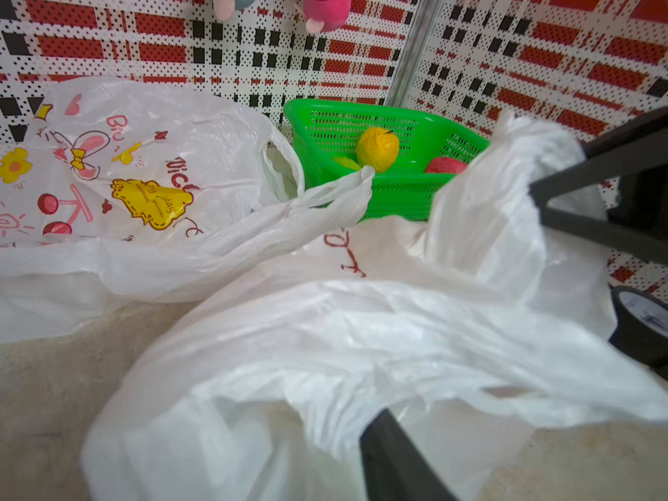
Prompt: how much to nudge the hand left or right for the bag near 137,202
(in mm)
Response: 169 millimetres to the left, more or less.

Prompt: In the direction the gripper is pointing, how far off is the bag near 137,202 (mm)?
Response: 232 millimetres more.

